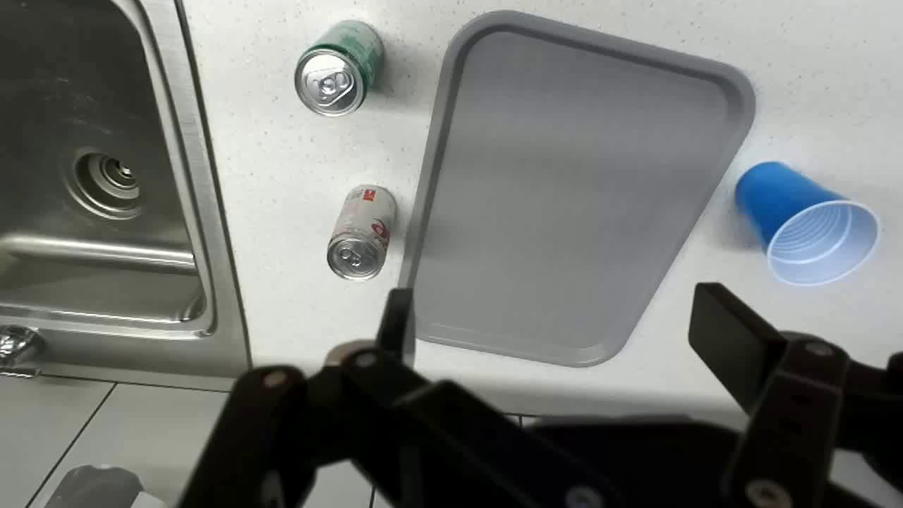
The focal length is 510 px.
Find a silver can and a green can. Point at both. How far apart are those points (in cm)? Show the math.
Silver can: pixel (362, 233), depth ≈ 48.8 cm
Green can: pixel (341, 66), depth ≈ 39.4 cm
Gap in the image plane ≈ 12.5 cm
Depth gap = 48.8 - 39.4 = 9.4 cm
Straight-line distance = √(gap in the image plane² + depth gap²) = √(12.5² + 9.4²) = 15.6 cm
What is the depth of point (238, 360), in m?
0.732
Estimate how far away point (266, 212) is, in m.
0.590
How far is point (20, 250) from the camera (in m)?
0.757
